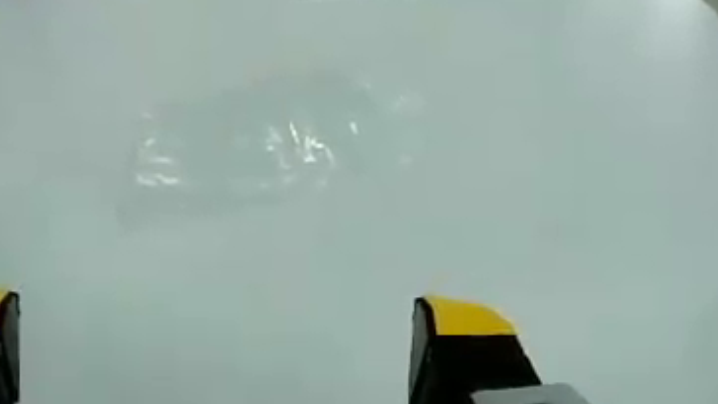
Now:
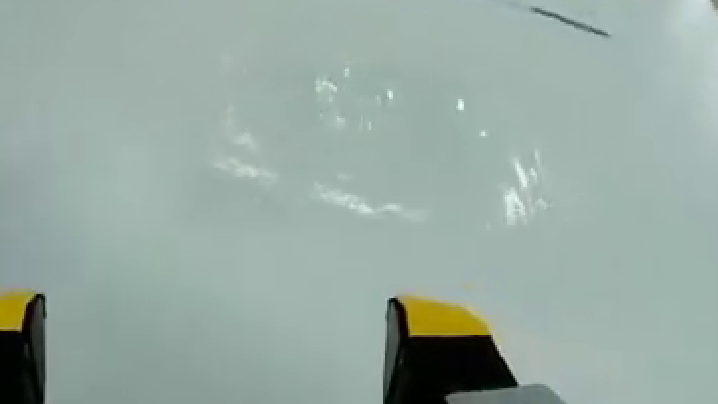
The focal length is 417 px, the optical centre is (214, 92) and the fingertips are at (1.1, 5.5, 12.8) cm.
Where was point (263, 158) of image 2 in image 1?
[209, 181]
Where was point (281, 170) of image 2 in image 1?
[227, 188]
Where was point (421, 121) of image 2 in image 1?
[349, 117]
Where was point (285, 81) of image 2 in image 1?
[215, 111]
